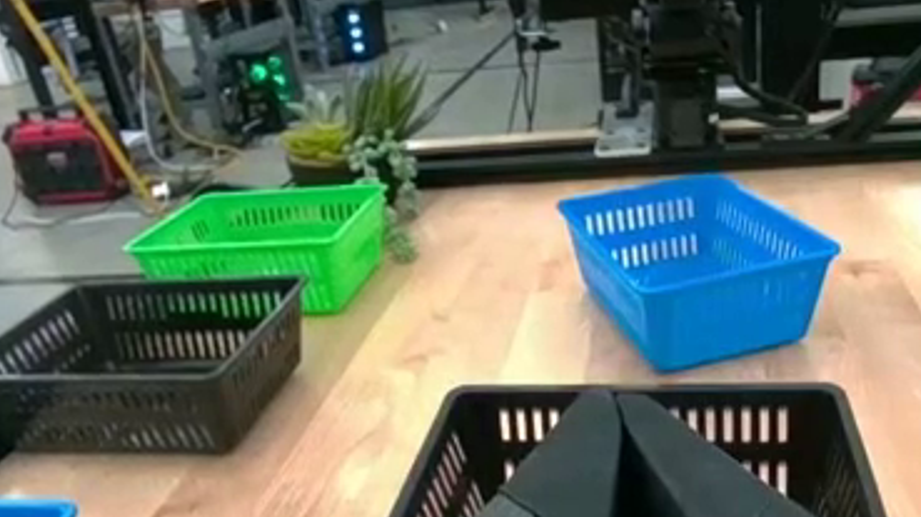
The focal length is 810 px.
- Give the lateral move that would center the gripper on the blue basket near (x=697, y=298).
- 6 cm right
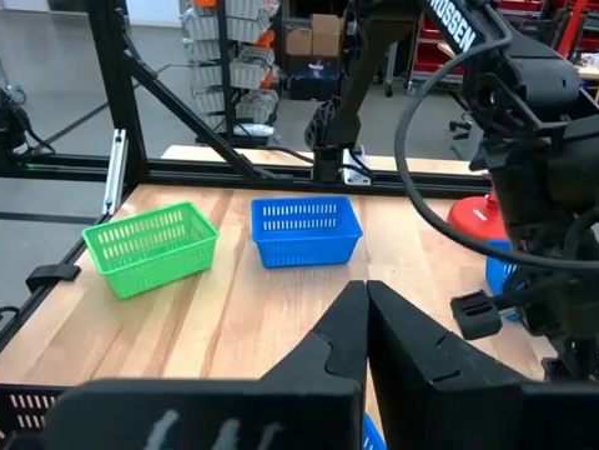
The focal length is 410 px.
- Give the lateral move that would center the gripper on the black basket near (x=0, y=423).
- 30 cm left
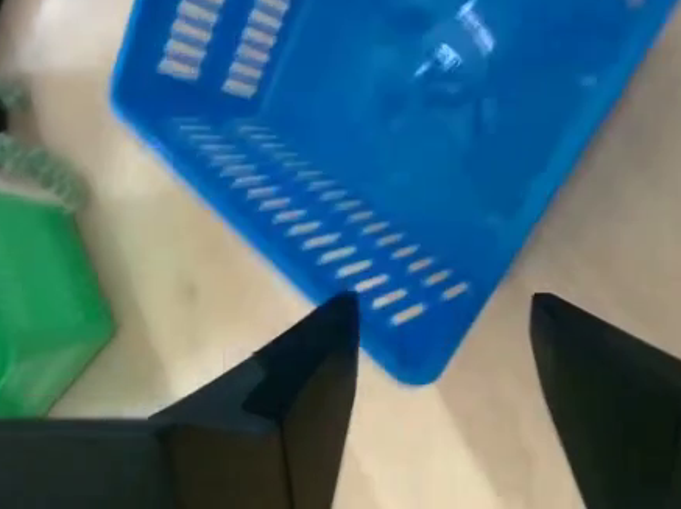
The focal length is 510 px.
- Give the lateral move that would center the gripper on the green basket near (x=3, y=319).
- 20 cm left
